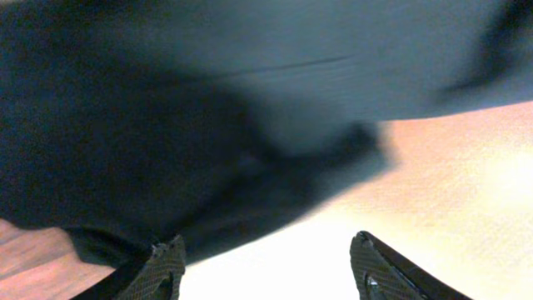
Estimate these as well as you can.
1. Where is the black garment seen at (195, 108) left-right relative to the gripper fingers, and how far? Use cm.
3.8cm to the left
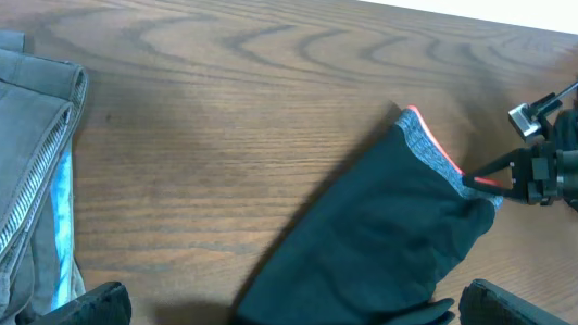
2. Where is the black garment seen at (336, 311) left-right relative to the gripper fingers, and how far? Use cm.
3.9cm to the right
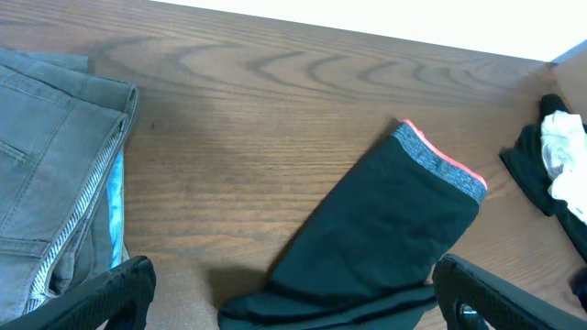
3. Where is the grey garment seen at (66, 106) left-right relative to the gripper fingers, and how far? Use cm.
19.6cm to the left
